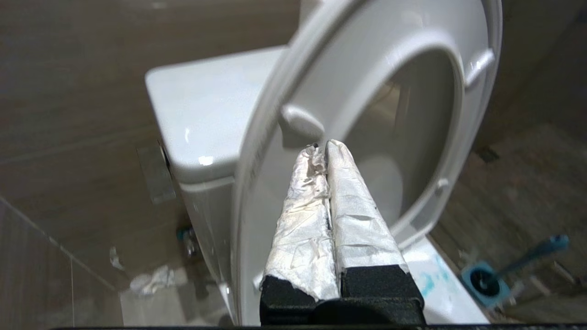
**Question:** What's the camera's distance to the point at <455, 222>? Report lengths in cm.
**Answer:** 87.8cm

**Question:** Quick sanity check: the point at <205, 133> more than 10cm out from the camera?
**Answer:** Yep

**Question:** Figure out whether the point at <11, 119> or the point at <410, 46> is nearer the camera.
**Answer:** The point at <410, 46>

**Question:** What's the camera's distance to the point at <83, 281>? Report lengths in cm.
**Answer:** 70.3cm

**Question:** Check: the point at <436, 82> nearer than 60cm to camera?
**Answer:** Yep

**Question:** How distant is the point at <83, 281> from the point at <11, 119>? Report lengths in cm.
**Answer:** 44.9cm

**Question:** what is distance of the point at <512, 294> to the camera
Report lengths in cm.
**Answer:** 77.9cm

